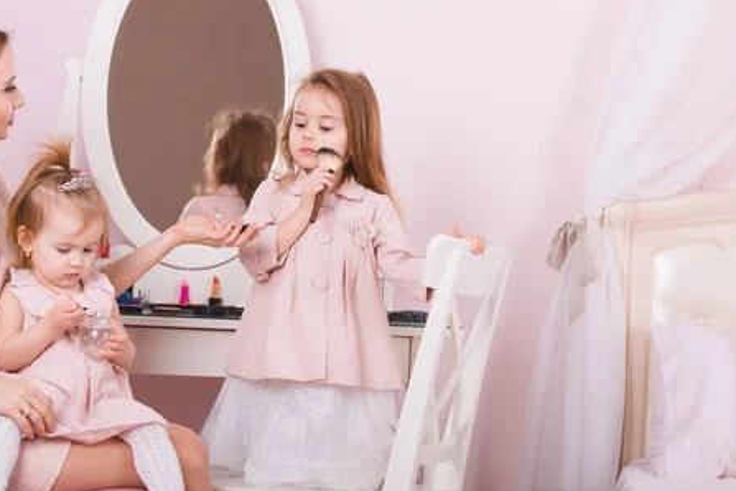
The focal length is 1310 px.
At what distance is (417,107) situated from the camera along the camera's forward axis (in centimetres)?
357

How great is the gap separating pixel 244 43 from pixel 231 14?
0.29 feet

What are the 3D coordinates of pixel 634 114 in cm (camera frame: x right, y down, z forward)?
(63, -31, 312)

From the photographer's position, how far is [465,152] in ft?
11.6

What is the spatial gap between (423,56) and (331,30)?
26cm

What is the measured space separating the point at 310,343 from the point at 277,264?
188 millimetres

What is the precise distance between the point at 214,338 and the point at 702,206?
4.05ft

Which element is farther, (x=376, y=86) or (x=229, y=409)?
(x=376, y=86)

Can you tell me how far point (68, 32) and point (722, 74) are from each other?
5.81ft

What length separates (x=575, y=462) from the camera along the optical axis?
315 centimetres

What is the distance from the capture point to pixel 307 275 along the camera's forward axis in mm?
2650

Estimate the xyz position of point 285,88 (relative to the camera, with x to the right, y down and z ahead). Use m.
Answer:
(-0.22, -0.41, 3.43)

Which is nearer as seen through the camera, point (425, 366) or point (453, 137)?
point (425, 366)

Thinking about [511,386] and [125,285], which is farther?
[511,386]

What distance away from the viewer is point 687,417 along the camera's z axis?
297cm

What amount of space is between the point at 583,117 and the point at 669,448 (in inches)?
37.3

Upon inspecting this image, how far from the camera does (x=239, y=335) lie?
2688 millimetres

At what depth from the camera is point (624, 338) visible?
3.21 m

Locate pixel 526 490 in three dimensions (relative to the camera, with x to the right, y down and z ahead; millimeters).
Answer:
(387, 599, 3210)

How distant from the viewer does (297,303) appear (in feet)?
8.65

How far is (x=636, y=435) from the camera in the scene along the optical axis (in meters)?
3.23
